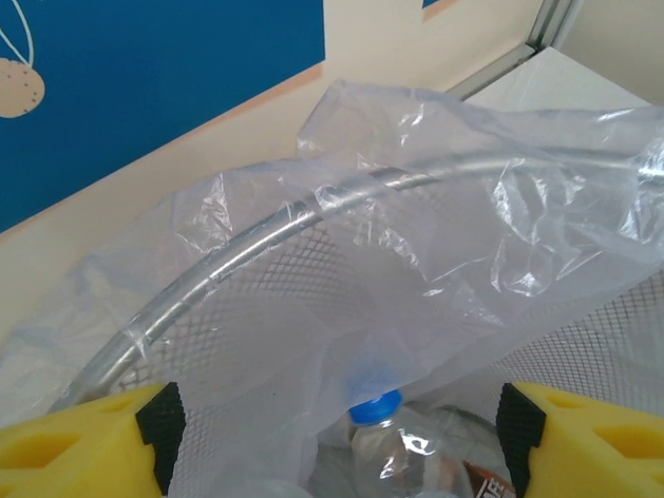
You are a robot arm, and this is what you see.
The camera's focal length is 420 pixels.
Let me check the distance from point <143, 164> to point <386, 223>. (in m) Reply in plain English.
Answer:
approx 0.281 m
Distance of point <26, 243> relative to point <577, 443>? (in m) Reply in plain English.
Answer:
Around 0.364 m, point to point.
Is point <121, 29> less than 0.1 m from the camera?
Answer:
no
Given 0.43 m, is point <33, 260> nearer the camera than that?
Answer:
yes
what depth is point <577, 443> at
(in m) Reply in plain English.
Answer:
0.064 m.
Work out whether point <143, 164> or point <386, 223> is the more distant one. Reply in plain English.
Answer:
Point <143, 164>.
